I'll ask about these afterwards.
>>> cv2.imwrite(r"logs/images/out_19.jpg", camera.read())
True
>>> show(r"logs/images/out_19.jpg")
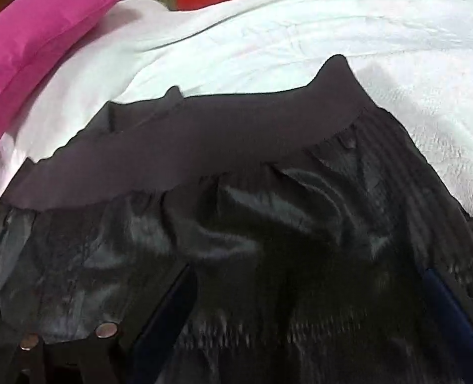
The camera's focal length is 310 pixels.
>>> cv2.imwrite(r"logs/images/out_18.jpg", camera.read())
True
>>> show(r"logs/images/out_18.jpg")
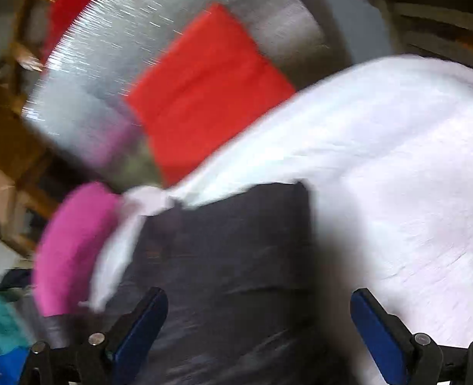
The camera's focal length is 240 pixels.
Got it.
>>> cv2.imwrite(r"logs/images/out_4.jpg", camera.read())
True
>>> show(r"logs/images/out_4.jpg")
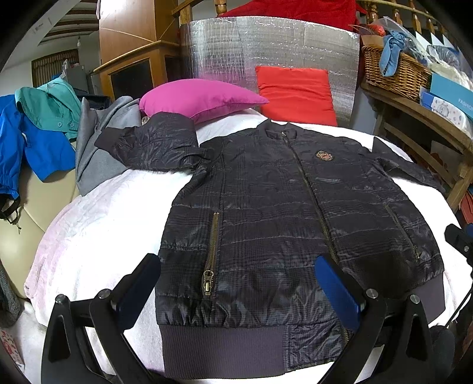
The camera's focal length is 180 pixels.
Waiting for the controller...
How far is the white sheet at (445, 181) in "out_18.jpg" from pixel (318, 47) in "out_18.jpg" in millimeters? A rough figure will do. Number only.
561
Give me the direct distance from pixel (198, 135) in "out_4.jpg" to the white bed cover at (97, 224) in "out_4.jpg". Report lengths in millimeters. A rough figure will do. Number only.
410
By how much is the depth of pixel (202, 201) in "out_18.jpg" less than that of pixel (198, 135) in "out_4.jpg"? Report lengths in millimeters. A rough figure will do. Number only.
177
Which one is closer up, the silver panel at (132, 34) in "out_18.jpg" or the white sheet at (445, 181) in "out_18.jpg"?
white sheet
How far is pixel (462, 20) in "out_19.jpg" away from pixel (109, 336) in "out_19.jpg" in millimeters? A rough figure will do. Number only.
399
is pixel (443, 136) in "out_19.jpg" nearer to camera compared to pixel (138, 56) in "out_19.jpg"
yes
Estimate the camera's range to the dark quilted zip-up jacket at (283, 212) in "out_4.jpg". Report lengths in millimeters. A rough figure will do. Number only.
283
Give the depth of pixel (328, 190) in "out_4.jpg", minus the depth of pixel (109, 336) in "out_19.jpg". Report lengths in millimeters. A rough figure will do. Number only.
244
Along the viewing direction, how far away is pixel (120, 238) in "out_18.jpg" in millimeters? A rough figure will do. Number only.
459
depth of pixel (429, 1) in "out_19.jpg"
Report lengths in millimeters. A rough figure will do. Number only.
268
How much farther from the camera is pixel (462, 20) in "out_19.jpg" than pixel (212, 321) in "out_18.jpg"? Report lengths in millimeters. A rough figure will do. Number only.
53
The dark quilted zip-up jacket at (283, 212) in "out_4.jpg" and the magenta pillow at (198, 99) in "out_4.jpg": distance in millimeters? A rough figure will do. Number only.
419
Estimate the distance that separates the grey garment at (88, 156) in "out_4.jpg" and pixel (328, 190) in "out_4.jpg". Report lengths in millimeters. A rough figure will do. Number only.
663
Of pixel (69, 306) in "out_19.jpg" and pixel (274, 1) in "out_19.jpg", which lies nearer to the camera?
pixel (69, 306) in "out_19.jpg"
